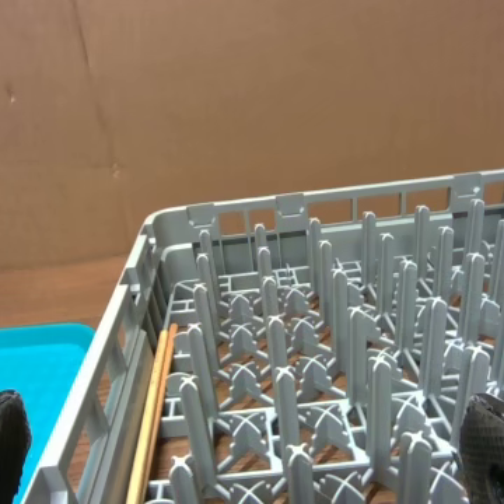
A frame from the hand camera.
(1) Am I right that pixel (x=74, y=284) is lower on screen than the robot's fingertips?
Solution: no
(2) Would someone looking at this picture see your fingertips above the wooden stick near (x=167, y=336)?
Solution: no
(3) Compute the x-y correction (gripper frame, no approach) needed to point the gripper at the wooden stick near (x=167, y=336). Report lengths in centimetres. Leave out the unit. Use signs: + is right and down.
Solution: [-6.8, 16.6]
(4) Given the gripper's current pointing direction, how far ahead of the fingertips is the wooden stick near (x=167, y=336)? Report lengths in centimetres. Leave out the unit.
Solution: 26.2
